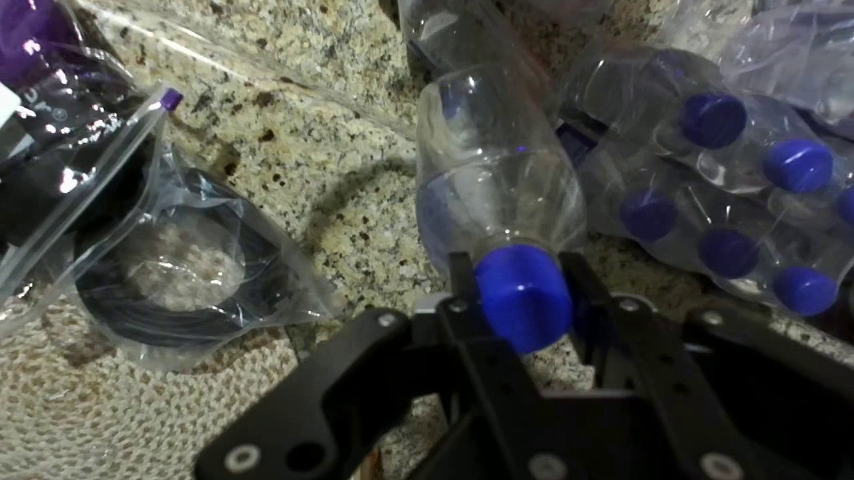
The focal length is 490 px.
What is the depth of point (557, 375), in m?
0.41
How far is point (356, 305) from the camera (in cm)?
37.9
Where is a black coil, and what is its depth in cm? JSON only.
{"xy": [141, 321], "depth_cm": 33.0}
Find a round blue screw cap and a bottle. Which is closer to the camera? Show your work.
Round blue screw cap: pixel (526, 299), depth ≈ 13.8 cm
Bottle: pixel (499, 201), depth ≈ 17.0 cm
Depths: 13.8 < 17.0
Closer to the camera: round blue screw cap
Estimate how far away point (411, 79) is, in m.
0.42
